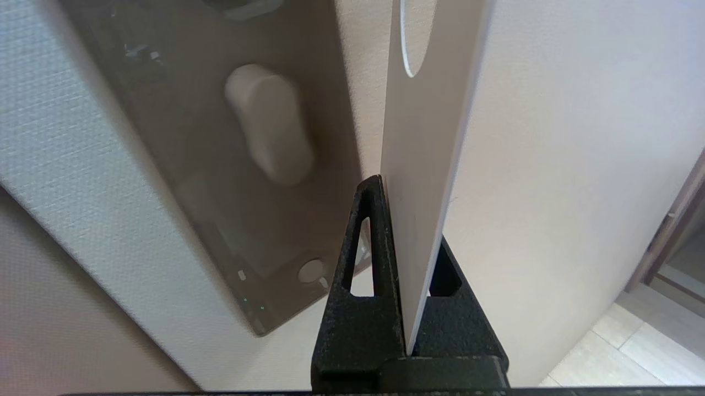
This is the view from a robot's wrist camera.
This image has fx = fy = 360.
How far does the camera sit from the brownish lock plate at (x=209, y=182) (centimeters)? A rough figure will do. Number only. 14
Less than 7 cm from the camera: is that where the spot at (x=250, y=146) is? no
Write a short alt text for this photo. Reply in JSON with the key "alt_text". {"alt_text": "A black gripper holding a thin white card in front of a brownish plate with a raised knob"}
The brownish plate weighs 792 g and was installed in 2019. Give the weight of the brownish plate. 792 g
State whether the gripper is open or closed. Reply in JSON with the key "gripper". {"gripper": "closed"}
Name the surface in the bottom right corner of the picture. tiled floor
